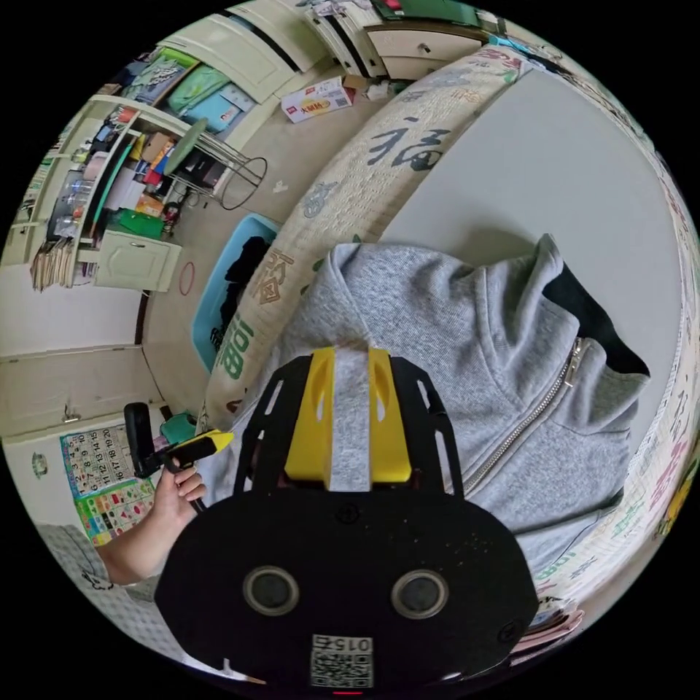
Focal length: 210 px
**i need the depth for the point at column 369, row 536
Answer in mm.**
Roughly 41 millimetres from the viewpoint.

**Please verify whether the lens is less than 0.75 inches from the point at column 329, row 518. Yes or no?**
no

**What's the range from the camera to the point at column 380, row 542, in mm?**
Close to 39 millimetres.

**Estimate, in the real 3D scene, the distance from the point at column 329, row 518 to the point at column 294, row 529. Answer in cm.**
They're about 1.0 centimetres apart.

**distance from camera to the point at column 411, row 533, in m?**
0.041 metres, roughly.

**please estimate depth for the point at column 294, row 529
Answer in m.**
Looks like 0.041 metres.

